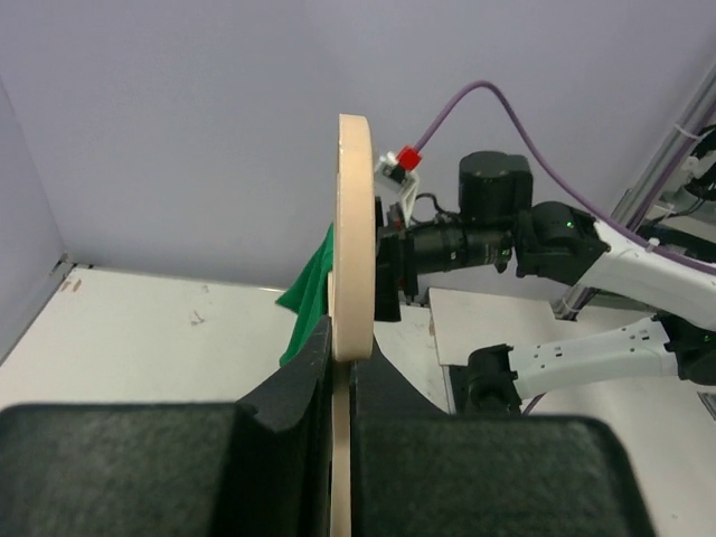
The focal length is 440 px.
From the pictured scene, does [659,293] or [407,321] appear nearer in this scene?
[659,293]

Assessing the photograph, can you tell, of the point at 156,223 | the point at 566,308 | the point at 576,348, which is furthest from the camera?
the point at 566,308

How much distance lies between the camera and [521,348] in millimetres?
619

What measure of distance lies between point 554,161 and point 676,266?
1.094 feet

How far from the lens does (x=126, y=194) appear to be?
0.775 metres

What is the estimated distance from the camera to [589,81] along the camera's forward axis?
650 millimetres

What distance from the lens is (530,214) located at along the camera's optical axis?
1.448 ft

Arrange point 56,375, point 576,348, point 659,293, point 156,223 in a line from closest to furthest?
point 659,293 < point 576,348 < point 56,375 < point 156,223

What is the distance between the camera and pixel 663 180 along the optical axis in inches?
28.48

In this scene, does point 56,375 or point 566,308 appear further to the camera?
point 566,308

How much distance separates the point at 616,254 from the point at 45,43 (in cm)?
79.4

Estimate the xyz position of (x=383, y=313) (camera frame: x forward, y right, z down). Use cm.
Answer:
(46.2, 1.9, 4.4)

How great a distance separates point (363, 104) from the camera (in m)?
0.672

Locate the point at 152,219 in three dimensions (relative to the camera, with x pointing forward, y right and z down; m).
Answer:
(0.811, -0.397, -0.097)

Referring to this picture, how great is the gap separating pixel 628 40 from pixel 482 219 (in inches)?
16.46

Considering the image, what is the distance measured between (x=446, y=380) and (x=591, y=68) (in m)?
0.540

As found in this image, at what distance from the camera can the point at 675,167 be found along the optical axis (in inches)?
27.80

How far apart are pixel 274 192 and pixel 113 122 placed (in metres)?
0.274

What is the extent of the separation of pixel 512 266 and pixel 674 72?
16.18 inches

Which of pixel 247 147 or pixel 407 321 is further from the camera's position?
pixel 407 321

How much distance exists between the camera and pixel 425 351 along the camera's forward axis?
0.807m

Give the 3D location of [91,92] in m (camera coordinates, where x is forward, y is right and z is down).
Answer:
(0.659, -0.419, -0.275)

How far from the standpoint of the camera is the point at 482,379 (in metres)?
0.613
